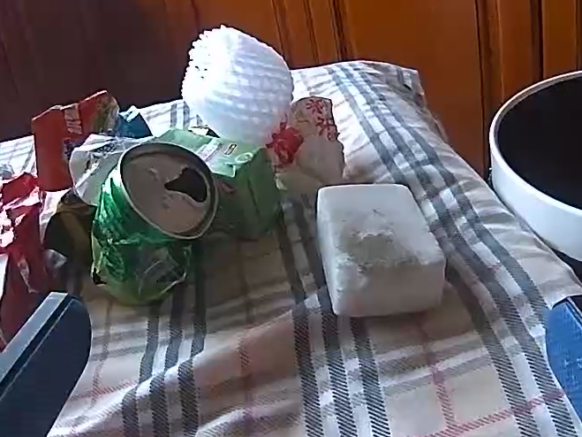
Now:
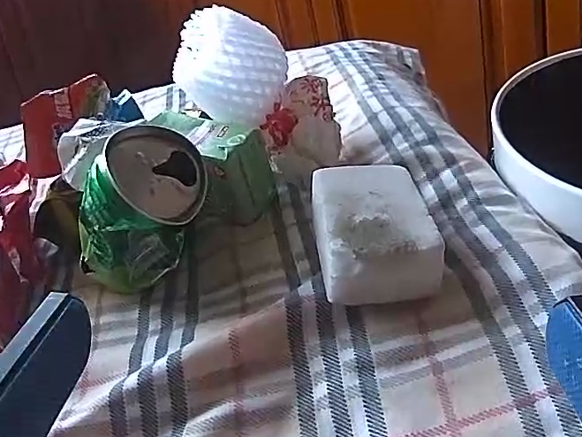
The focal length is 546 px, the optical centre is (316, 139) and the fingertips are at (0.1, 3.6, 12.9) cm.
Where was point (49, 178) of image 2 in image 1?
[59, 191]
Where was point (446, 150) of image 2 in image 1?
[446, 170]
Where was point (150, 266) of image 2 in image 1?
[159, 279]
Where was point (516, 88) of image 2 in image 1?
[513, 110]
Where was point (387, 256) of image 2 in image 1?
[391, 271]
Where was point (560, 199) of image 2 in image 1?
[555, 217]
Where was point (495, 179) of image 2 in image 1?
[493, 198]
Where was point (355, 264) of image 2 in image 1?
[360, 278]
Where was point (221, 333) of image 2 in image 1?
[230, 343]
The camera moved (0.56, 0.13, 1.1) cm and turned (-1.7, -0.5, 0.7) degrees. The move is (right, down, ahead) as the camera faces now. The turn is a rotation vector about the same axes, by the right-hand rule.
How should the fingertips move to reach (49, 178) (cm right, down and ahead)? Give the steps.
Match in image 1: (59, 191)
Lens distortion: too large to triangulate
Depth ≈ 30.1 cm
Right of the camera ≈ -16.2 cm
Down from the camera ≈ 2.3 cm
Offset = (right, down, depth) - fingertips = (-16.2, 2.3, 30.1) - (0.1, 3.6, 12.9) = (-16.3, -1.3, 17.2) cm
Is that point where the fingertips would close? no
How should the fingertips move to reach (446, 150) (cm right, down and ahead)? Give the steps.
Match in image 1: (446, 170)
Lens distortion: small
Without the rotation = (446, 170) rotated by (1.7, 0.5, -0.7) degrees = (451, 152)
Parallax in x = 451 - 446 = 5 px, too small to triangulate
Depth ≈ 31.3 cm
Right of the camera ≈ 7.6 cm
Down from the camera ≈ 0.7 cm
Offset = (right, down, depth) - fingertips = (7.6, 0.7, 31.3) - (0.1, 3.6, 12.9) = (7.5, -2.9, 18.4) cm
Is that point where the fingertips would close? no
